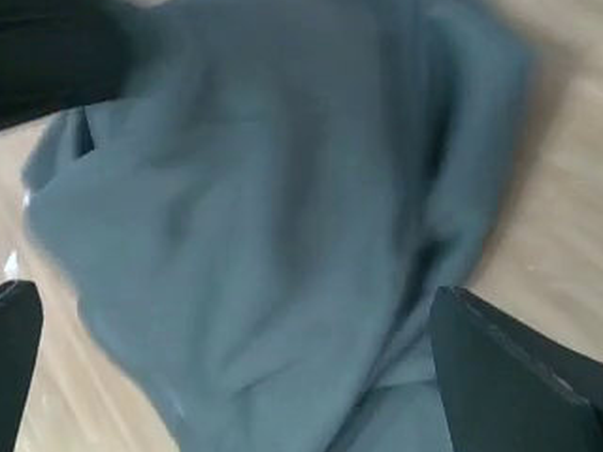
**Question:** At what distance from the camera does the spot at pixel 372,347 appear?
**Answer:** The depth is 10.3 inches.

**Question:** At what distance from the camera does the grey cloth located at 279,268 appear?
**Answer:** The depth is 10.8 inches.

**Question:** At what distance from the camera does the spot at pixel 590,102 appear?
**Answer:** The depth is 9.3 inches.

**Question:** At what distance from the camera does the spot at pixel 360,298 appear?
**Answer:** The depth is 10.4 inches.

**Question:** At what distance from the camera does the spot at pixel 423,275 appear?
**Answer:** The depth is 10.1 inches.

**Question:** At what distance from the camera does the spot at pixel 391,142 appear?
**Answer:** The depth is 10.1 inches.

**Question:** From this vantage point, how far off is the spot at pixel 404,403?
**Answer:** It's about 10.3 inches away.

**Question:** Distance of the spot at pixel 121,375 from the lens?
**Answer:** The spot at pixel 121,375 sits about 14.2 inches away.

